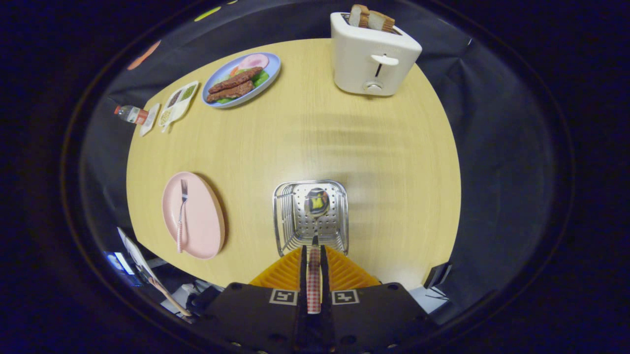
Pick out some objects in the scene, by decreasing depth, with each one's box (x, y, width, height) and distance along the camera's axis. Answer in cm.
- pink oval plate: [162, 172, 63, 87]; 25.9 cm
- metal wire basket: [273, 180, 75, 77]; 25.7 cm
- grilled meat: [206, 80, 48, 23]; 24.4 cm
- grilled meat: [209, 67, 53, 27]; 24.0 cm

